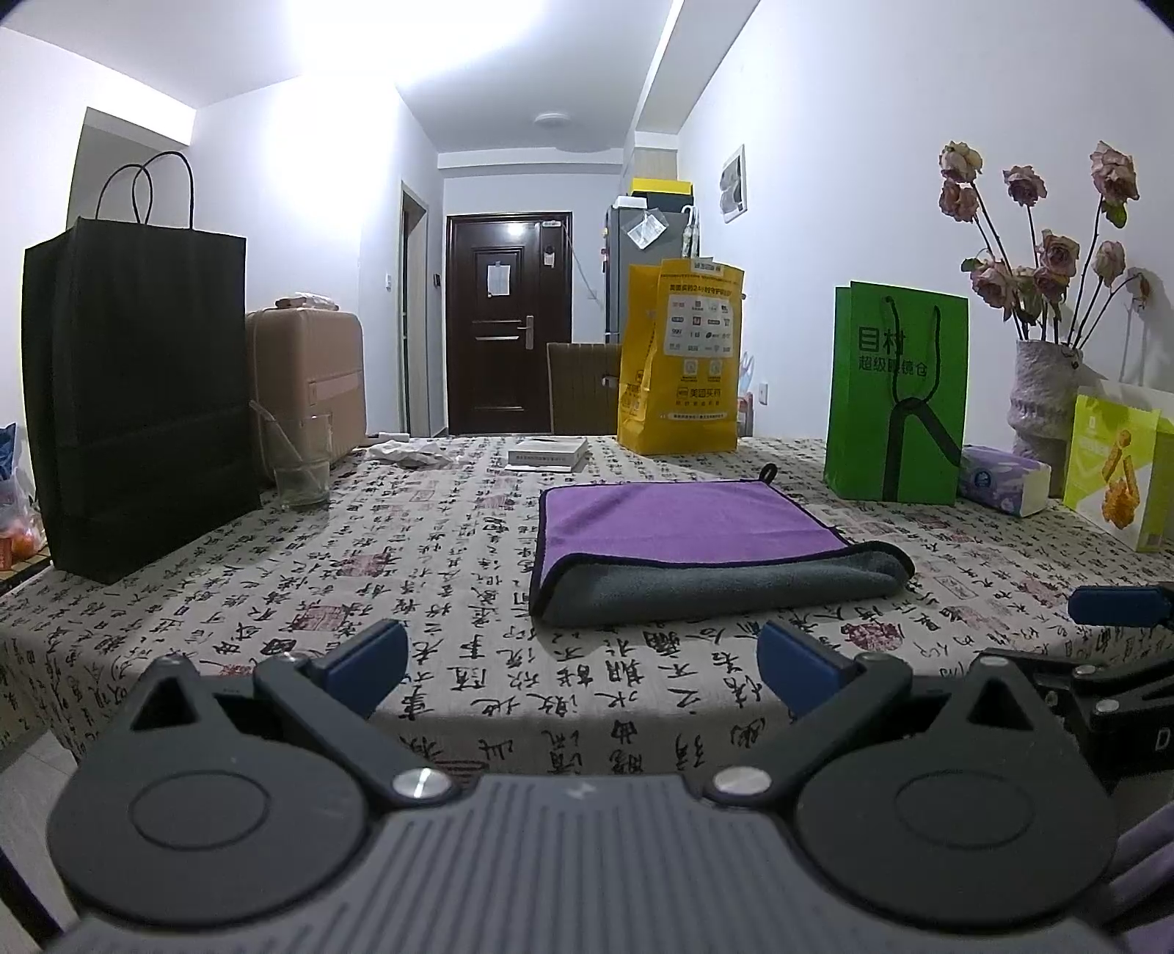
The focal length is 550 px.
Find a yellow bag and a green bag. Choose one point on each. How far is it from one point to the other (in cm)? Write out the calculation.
Yellow bag: pixel (679, 359), depth: about 81.8 cm
Green bag: pixel (896, 396), depth: about 59.5 cm
Gap in the image plane: about 25.5 cm
Depth gap = 81.8 - 59.5 = 22.3 cm
Straight-line distance = sqrt(gap in the image plane^2 + depth gap^2) = sqrt(25.5^2 + 22.3^2) = 33.9 cm
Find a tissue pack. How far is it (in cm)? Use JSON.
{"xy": [1002, 481], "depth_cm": 56.7}
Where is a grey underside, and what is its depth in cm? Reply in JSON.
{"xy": [722, 590], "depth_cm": 36.2}
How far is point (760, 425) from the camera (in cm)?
233.7
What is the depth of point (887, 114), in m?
1.07
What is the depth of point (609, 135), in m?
3.97
